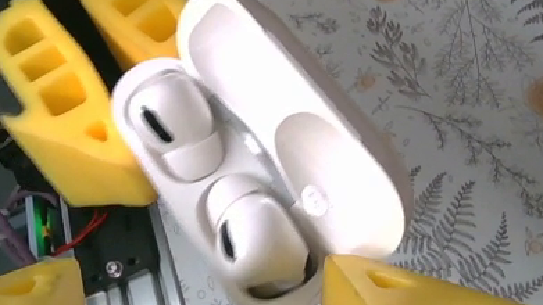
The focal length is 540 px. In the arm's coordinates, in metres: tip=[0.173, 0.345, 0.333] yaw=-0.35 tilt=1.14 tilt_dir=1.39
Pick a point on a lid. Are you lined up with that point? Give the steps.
Lid: at (310, 125)
Spot straight below the gripper: (213, 291)
Gap right in the picture ≈ 0.023 m
Gap up in the picture ≈ 0.023 m
Picture right, in the arm's axes = (cos(yaw), sin(yaw)) = (cos(-0.35), sin(-0.35)) = (0.939, -0.343)
Picture up, in the arm's axes = (-sin(yaw), cos(yaw)) = (0.343, 0.939)
Move = gap right * picture right + gap up * picture up = 0.023 * (0.939, -0.343) + 0.023 * (0.343, 0.939) = (0.029, 0.014) m
Target = tip + move = (0.173, 0.345) + (0.029, 0.014) = (0.202, 0.359) m
Distance to move = sqrt(0.029^2 + 0.014^2) = 0.032 m
Lined up (within 0.02 m)? 0.032 >= 0.02, so no
